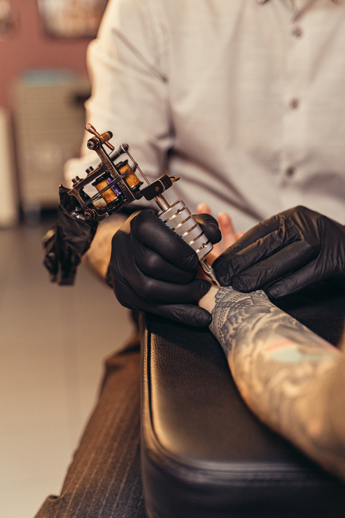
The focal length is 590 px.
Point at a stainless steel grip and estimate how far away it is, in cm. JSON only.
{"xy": [186, 228], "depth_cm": 53.4}
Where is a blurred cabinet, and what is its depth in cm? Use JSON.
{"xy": [47, 132], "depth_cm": 245.0}
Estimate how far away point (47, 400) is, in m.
1.129
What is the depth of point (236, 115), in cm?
77.6
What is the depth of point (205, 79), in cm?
77.0
